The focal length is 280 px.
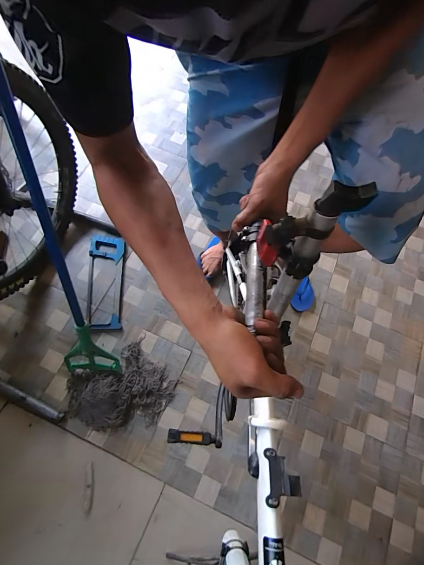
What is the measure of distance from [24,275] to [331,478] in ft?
4.106

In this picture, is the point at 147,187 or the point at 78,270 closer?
the point at 147,187

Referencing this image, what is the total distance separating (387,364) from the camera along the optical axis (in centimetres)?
102.8

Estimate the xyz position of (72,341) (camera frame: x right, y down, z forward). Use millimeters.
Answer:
(-517, 219, 1037)

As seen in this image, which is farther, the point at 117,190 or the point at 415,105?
the point at 415,105

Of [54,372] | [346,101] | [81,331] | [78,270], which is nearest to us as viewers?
[346,101]

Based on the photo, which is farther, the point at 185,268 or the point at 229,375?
the point at 185,268

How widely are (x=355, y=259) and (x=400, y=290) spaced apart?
0.216 m

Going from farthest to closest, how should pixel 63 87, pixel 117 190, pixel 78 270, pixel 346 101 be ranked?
pixel 78 270
pixel 346 101
pixel 117 190
pixel 63 87

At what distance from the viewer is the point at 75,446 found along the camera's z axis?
918mm

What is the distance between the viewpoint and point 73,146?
985 millimetres

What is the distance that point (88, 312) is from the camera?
1.054 metres

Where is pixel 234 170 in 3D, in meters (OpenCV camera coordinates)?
(0.046, -0.235, 0.587)

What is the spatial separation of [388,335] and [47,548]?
1.282 metres

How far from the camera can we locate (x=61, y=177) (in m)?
1.028

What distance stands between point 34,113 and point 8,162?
164 millimetres

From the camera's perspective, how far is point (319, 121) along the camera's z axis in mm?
376

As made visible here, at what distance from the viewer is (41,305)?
106.2 cm

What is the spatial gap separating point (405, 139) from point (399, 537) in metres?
1.116

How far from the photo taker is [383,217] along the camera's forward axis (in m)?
0.428

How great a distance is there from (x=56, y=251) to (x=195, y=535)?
0.892 metres

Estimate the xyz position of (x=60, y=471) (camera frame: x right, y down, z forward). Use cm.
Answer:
(-47.4, 59.3, 87.5)

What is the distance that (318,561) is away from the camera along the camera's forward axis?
820 mm
